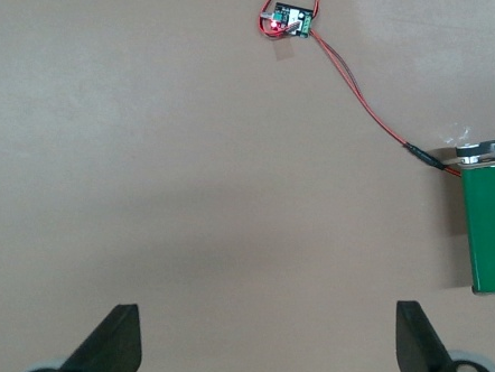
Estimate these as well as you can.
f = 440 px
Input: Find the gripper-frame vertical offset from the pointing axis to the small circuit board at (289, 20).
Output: It's 18.9 centimetres up in the gripper's frame.
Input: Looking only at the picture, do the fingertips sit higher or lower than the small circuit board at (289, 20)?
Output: The fingertips are lower in the picture.
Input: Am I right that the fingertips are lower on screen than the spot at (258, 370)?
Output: No.
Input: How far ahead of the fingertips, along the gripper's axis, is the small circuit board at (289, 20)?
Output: About 40.1 centimetres along the axis.
